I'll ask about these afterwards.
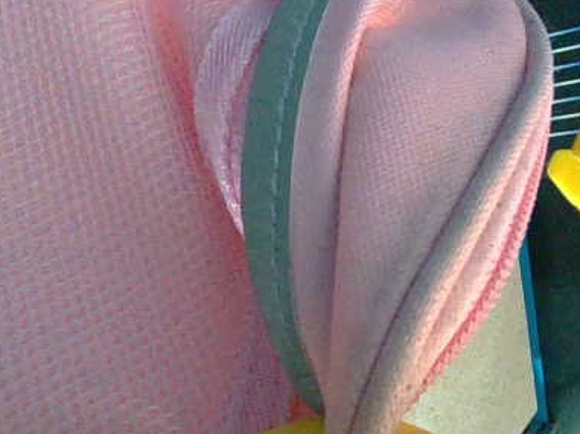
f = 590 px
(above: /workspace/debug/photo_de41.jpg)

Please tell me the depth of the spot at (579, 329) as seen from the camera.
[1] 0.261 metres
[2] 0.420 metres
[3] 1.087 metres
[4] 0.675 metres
[4] 0.675 metres

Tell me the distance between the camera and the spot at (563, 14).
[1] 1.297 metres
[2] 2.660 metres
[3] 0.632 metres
[3] 0.632 metres

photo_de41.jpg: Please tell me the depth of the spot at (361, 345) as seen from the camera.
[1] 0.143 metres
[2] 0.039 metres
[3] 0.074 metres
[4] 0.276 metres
[3] 0.074 metres

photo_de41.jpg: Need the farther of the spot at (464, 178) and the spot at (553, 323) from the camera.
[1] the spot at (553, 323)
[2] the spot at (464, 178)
[1] the spot at (553, 323)

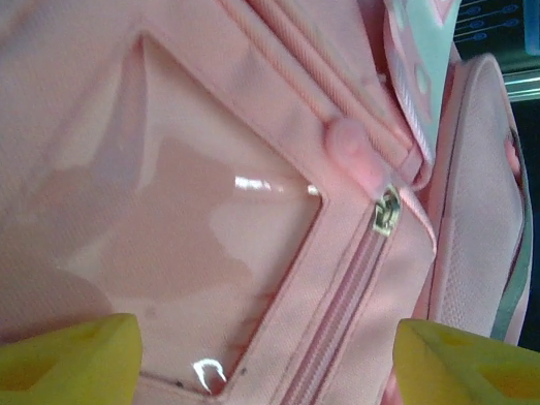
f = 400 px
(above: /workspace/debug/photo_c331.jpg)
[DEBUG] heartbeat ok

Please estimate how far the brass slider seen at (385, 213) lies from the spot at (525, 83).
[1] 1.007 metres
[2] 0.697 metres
[2] 0.697 metres

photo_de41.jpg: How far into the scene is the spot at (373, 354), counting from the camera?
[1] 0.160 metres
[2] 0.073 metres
[2] 0.073 metres

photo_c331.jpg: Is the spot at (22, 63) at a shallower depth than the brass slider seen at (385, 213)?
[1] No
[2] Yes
[2] Yes

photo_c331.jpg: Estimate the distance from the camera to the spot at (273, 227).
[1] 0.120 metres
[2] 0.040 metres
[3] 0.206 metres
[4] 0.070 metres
[1] 0.120 metres

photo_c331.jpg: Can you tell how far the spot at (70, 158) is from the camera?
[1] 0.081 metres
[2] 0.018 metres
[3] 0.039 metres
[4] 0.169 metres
[1] 0.081 metres

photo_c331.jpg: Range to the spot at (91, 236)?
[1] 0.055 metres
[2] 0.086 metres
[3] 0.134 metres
[2] 0.086 metres

